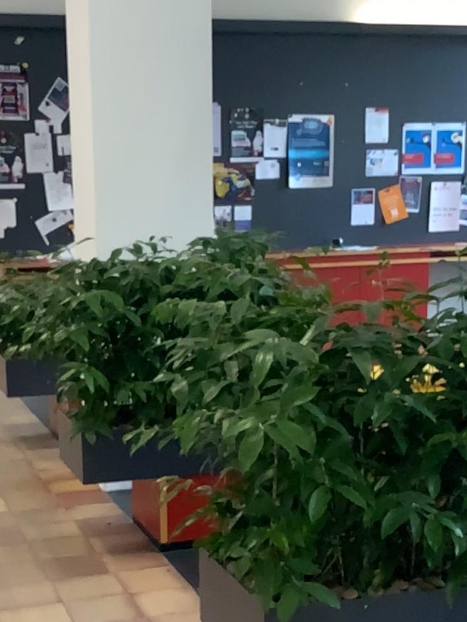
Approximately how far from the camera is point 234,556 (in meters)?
2.65

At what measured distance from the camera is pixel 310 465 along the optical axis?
101 inches

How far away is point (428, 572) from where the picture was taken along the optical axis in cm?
279

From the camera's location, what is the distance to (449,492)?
2.83 m

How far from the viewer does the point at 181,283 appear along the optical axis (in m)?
3.14

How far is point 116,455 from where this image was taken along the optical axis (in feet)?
15.4

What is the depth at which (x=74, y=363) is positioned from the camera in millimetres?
4600

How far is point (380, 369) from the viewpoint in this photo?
107 inches

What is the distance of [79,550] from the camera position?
454 cm
